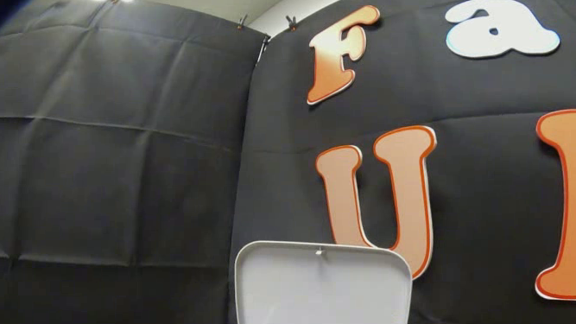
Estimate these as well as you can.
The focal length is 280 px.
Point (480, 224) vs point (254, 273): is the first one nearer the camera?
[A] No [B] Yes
A
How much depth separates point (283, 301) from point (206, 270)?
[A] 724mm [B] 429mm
B
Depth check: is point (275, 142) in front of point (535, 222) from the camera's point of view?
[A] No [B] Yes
A
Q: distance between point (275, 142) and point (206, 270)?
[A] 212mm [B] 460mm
B
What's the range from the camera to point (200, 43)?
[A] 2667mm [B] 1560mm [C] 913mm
C
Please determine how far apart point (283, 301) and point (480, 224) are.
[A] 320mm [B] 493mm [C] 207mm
A
